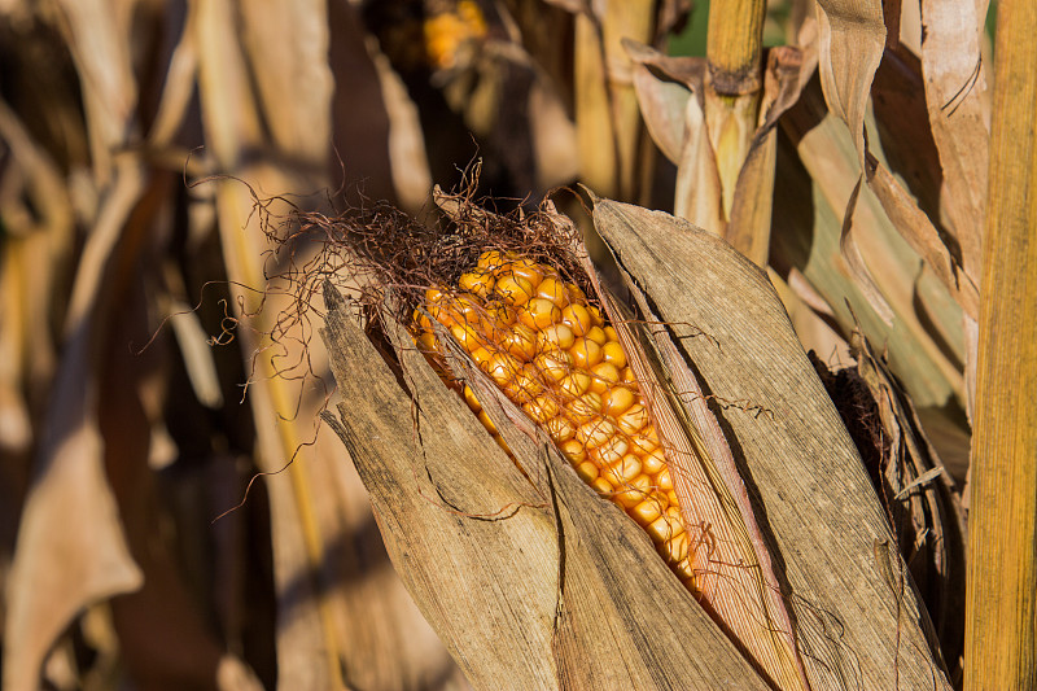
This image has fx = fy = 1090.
The distance from the camera to the papery husk at x=786, y=454 comes out to 313 mm.
